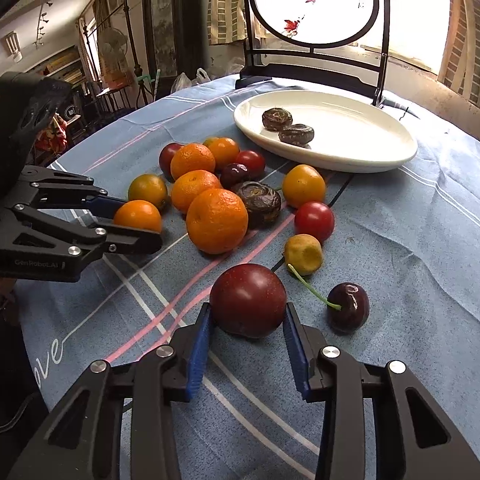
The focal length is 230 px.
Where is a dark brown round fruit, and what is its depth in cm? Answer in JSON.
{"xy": [248, 295], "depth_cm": 10.5}
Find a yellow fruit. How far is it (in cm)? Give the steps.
Pixel: (303, 252)
Endpoints: (288, 240), (320, 266)
Span in the image = √((320 - 288)² + (266 - 240)²) = 41 px
Actual span ≈ 2.7 cm
Depth = focal length × actual span / span in the image = 230 × 2.7 / 41 = 15.1 cm
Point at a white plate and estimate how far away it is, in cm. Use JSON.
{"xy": [357, 137], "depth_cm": 26.5}
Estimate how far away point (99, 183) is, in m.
0.24
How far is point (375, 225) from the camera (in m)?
0.17
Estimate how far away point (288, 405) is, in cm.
10.2
